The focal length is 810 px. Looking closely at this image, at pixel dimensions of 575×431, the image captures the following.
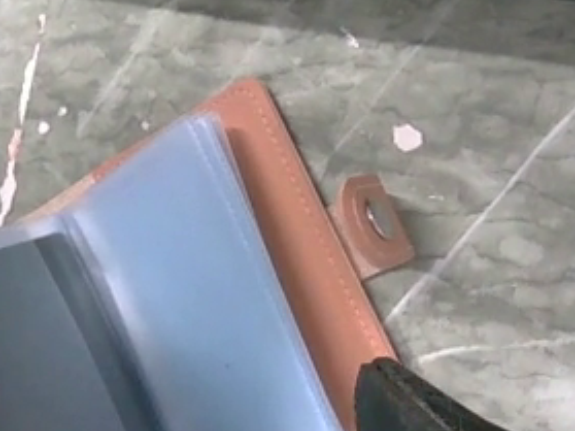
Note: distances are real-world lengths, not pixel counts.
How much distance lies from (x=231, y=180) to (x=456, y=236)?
5.9 centimetres

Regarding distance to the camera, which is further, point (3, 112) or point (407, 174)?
point (3, 112)

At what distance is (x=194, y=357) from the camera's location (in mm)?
223

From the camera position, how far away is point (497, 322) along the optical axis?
209mm

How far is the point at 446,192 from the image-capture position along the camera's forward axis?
0.693ft

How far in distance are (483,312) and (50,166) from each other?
13.5 centimetres

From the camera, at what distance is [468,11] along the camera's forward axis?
8.12 inches

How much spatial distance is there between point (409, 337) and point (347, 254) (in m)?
0.03

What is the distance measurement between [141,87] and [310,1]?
55mm

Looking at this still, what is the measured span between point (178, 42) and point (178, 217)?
5.1 cm

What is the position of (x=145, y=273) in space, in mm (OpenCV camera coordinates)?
(-40, 16, 227)

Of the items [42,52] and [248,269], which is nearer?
[248,269]

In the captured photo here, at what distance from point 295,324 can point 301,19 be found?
0.264 feet

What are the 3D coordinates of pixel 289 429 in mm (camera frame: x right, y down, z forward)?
(0, 57, 213)

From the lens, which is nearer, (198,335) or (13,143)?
(198,335)

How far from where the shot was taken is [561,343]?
8.07 inches

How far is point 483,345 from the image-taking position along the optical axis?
0.692 feet

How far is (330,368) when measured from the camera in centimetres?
21.8

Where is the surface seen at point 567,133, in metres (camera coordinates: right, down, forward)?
(0.066, -0.019, 0.201)

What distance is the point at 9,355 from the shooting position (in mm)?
206

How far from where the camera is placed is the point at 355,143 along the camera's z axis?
0.714ft
